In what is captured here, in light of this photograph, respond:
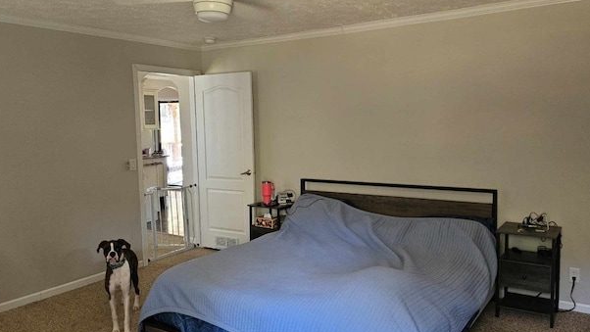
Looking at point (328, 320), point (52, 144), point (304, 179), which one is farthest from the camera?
point (304, 179)

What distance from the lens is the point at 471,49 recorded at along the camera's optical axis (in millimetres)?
3678

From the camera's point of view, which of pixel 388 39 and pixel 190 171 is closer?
pixel 388 39

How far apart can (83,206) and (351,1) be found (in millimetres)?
3028

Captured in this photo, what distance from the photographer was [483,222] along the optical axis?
354 cm

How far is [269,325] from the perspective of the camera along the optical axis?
7.88 feet

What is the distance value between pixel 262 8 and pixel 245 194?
2189mm

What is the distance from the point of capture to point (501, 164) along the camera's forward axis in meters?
3.62

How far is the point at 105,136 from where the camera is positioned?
438 cm

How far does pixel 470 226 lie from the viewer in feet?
11.3

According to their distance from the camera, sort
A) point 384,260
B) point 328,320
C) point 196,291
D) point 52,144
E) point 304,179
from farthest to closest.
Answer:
point 304,179 → point 52,144 → point 384,260 → point 196,291 → point 328,320

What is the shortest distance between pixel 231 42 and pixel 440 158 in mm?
2630

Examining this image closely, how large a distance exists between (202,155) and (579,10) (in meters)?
3.90

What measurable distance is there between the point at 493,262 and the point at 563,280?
66cm

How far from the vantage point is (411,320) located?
7.36ft

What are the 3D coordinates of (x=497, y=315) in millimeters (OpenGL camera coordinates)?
(1536, -1138, -3375)

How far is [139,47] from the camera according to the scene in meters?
4.65

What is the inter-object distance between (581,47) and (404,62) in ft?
4.41

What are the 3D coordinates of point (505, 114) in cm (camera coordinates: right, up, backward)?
(169, 42, -358)

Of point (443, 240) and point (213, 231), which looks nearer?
point (443, 240)

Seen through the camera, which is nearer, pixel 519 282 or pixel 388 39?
pixel 519 282

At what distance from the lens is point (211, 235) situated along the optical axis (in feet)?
17.5

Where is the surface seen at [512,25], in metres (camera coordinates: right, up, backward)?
(1.70, 1.10, -3.50)
